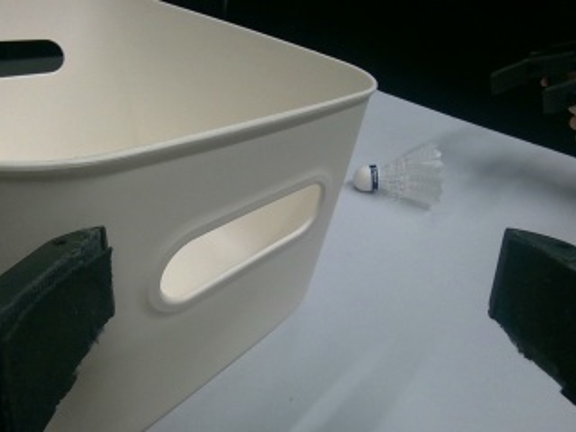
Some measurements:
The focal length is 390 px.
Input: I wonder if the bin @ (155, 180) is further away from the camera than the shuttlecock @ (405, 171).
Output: no
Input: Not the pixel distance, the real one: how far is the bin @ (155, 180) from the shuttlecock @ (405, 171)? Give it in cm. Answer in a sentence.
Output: The straight-line distance between the bin @ (155, 180) and the shuttlecock @ (405, 171) is 33 cm.
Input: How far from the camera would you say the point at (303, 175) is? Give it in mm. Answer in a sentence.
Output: The point at (303, 175) sits 166 mm from the camera.
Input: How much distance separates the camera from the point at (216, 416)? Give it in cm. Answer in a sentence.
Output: The z-distance from the camera to the point at (216, 416) is 19 cm.
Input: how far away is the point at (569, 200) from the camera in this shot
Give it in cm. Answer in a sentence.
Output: Measured from the camera, the point at (569, 200) is 46 cm away.
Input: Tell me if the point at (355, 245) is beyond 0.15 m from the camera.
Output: yes
